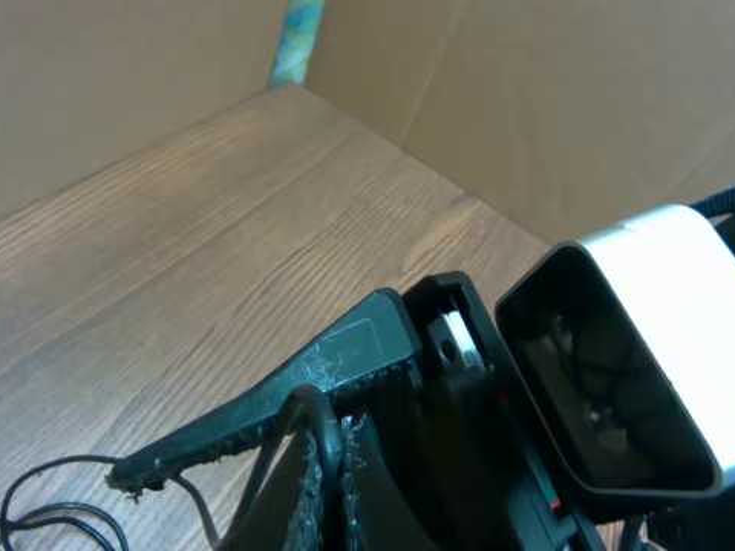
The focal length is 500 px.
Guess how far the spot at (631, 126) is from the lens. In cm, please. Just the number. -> 69.5
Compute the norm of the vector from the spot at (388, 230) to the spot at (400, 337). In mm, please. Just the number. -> 613
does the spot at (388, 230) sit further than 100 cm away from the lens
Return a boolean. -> False
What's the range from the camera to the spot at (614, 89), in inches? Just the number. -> 26.8
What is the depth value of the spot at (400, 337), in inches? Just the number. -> 5.0
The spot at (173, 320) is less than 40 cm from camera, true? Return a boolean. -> False
